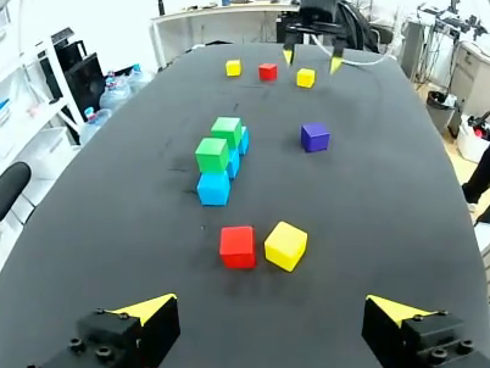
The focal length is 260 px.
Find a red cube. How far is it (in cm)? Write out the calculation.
Location: (238, 247)
Endpoints: (237, 227), (237, 267)
Apparent size = 267 − 227 = 40 px
True size ≈ 3.9 cm
Distance from the camera = focal length × true size ÷ apparent size = 260 × 3.9 ÷ 40 = 25.4 cm
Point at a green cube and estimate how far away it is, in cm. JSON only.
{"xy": [213, 150], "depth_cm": 27.5}
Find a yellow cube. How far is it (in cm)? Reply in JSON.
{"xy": [284, 245], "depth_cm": 23.0}
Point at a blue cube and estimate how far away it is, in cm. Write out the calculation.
Location: (213, 188)
Endpoints: (213, 173), (213, 205)
Apparent size = 205 − 173 = 32 px
True size ≈ 3.7 cm
Distance from the camera = focal length × true size ÷ apparent size = 260 × 3.7 ÷ 32 = 30.1 cm
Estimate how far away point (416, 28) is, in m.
1.779
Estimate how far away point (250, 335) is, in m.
0.206
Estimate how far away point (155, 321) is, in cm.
7.8
